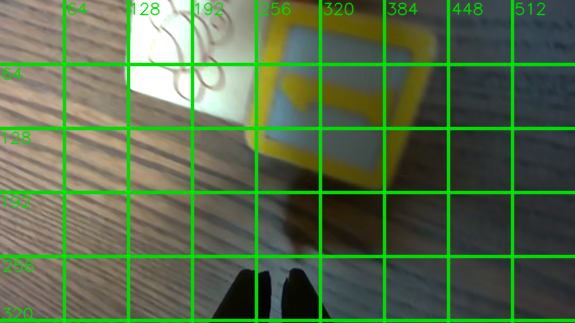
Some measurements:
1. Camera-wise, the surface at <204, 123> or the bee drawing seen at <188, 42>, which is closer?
bee drawing seen at <188, 42>
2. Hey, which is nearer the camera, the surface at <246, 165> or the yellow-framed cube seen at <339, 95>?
yellow-framed cube seen at <339, 95>
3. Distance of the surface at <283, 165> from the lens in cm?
10.6
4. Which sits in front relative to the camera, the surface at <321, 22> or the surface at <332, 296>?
surface at <321, 22>
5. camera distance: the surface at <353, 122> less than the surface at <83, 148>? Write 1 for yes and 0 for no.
1
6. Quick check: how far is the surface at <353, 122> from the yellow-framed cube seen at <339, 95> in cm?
0.6
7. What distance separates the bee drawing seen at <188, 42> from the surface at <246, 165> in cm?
4.5
